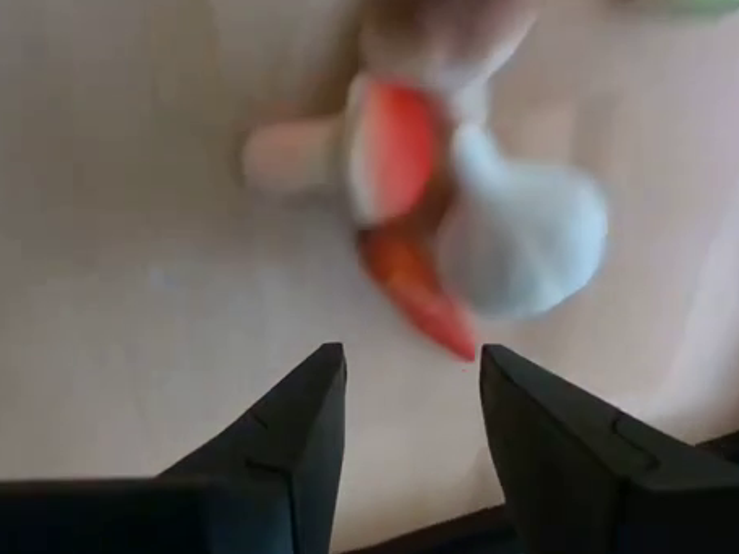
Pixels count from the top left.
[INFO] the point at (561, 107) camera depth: 121 mm.
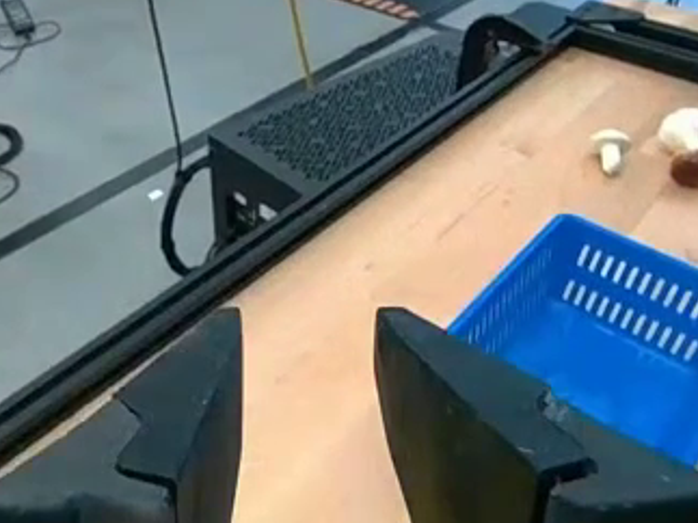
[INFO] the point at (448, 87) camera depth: 1230 mm.
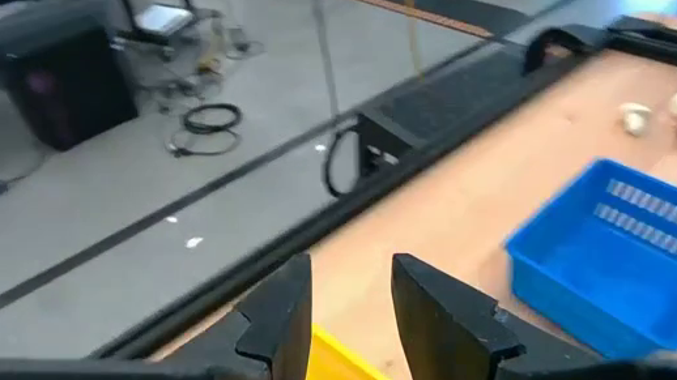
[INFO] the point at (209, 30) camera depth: 2985 mm.
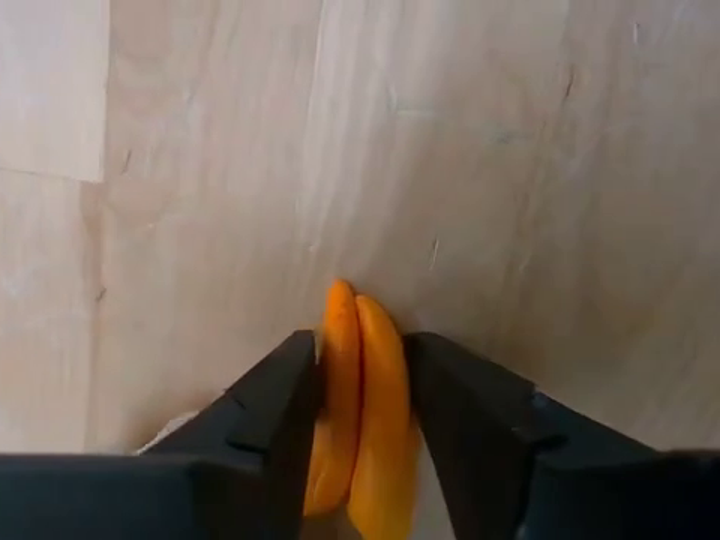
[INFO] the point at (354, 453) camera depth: 101 mm.
